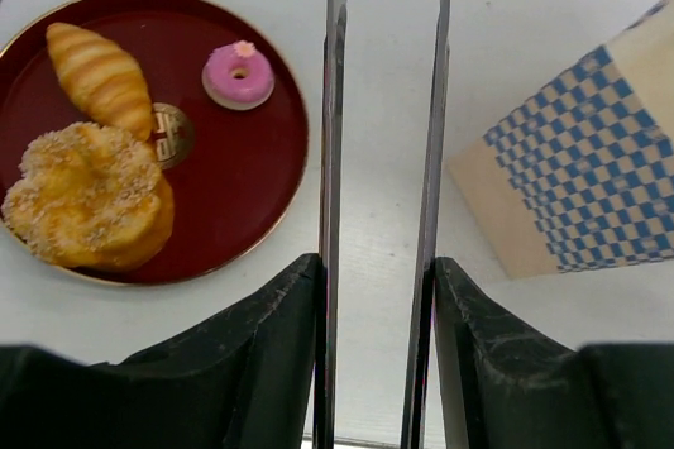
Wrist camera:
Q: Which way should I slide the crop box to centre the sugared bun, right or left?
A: Left
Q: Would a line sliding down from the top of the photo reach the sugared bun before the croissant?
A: No
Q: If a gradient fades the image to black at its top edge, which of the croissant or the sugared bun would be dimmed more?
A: The croissant
